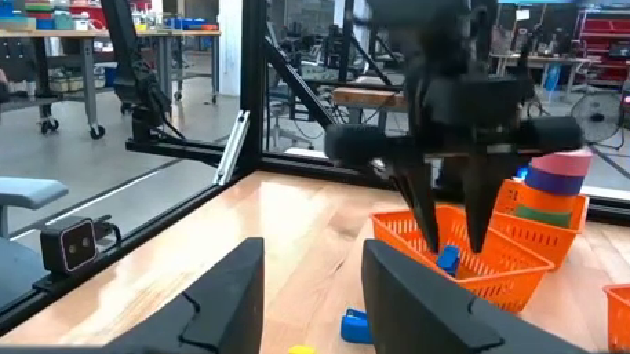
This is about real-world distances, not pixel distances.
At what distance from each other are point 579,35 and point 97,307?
4810mm

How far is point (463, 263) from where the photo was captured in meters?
0.522

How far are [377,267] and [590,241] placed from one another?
2.039ft

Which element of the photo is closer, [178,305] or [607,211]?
[178,305]

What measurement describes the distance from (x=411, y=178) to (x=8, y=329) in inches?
14.23

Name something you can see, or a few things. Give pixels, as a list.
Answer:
- long orange basket (465, 256)

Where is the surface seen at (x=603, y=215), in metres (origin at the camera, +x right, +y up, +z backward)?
(0.418, -0.057, -0.682)

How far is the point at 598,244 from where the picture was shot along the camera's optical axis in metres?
0.604

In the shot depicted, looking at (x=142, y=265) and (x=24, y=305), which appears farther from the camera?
(x=142, y=265)

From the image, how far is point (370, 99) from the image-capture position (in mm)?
1420

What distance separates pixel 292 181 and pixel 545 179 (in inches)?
15.33

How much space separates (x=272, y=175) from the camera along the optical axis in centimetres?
79.3

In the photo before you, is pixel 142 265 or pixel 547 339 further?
pixel 142 265

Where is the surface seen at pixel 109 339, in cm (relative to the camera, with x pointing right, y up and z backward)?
(-17.1, -13.5, -35.5)

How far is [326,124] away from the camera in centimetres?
78.9

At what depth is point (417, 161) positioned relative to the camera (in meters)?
0.348

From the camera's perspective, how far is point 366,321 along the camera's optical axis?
0.380m

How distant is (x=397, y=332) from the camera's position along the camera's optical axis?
8.4 cm
